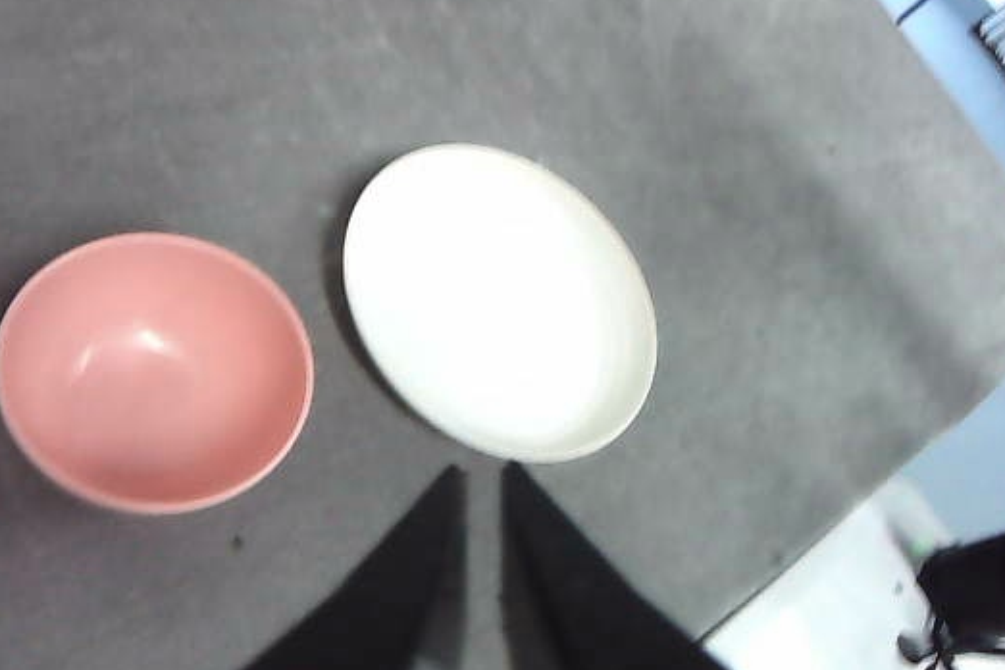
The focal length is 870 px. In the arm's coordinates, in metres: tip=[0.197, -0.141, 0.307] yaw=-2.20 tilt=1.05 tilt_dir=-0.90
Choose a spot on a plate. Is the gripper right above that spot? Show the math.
Plate: at (497, 299)
Going straight down, the gripper lands: below the image
Error right in the image ≈ 0.136 m
Error up in the image ≈ 0.248 m
Image right, in the arm's axes = (cos(yaw), sin(yaw)) = (cos(-2.20), sin(-2.20)) = (-0.589, -0.808)
Image up, in the arm's axes = (-sin(yaw), cos(yaw)) = (0.808, -0.589)
Move = error right · image right + error up · image up = 0.136 · (-0.589, -0.808) + 0.248 · (0.808, -0.589) = (0.120, -0.256) m
Goal = tip + move = (0.197, -0.141) + (0.120, -0.256) = (0.317, -0.397) m
Length of the move = √(0.120² + (-0.256)²) = 0.283 m
Lined up (within 0.02 m)? 0.283 ≥ 0.02, so no
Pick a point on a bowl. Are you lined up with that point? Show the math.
Bowl: at (153, 368)
Going straight down, the gripper lands: below the image
Error right in the image ≈ -0.042 m
Error up in the image ≈ 0.156 m
Image right, in the arm's axes = (cos(yaw), sin(yaw)) = (cos(-2.20), sin(-2.20)) = (-0.589, -0.808)
Image up, in the arm's axes = (-sin(yaw), cos(yaw)) = (0.808, -0.589)
Move = error right · image right + error up · image up = -0.042 · (-0.589, -0.808) + 0.156 · (0.808, -0.589) = (0.151, -0.058) m
Goal = tip + move = (0.197, -0.141) + (0.151, -0.058) = (0.348, -0.199) m
Length of the move = √(0.151² + (-0.058)²) = 0.162 m
Lined up (within 0.02 m)? 0.162 ≥ 0.02, so no
